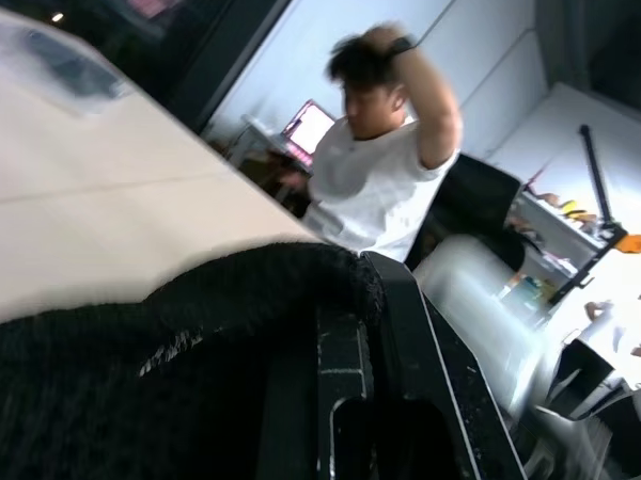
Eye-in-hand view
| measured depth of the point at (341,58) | 0.923m |
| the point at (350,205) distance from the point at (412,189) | 0.150m |
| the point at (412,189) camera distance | 0.981m |
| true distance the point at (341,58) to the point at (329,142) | 0.226m |
